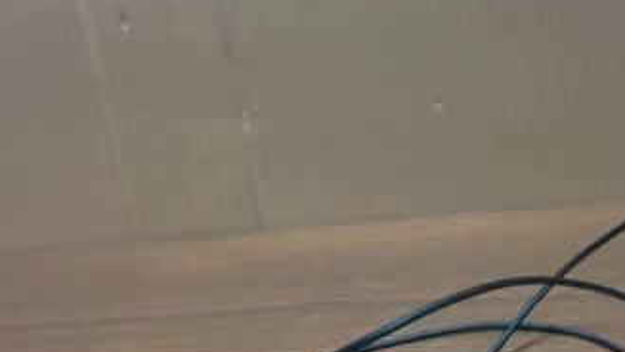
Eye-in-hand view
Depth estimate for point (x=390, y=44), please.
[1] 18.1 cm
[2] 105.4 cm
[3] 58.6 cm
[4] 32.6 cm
3
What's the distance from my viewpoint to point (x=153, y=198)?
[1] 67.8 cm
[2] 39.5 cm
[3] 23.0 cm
1
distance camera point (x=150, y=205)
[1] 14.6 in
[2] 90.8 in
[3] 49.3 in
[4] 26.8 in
4
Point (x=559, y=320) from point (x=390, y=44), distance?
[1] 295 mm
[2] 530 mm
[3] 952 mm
1
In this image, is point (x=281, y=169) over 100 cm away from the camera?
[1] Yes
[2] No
2
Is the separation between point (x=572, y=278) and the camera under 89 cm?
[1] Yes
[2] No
1
